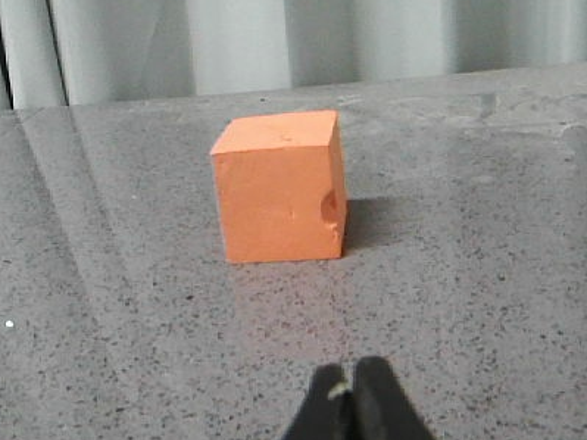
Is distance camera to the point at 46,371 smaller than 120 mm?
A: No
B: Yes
A
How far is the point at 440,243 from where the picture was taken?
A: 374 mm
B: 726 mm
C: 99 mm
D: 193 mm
A
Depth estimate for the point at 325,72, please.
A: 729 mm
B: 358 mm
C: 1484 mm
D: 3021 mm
A
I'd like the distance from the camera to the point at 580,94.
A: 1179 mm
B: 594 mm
B
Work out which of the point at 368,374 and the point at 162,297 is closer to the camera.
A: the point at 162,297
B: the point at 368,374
B
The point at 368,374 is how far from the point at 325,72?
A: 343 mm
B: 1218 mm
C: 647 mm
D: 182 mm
C
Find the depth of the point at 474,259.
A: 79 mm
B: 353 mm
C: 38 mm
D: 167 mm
B
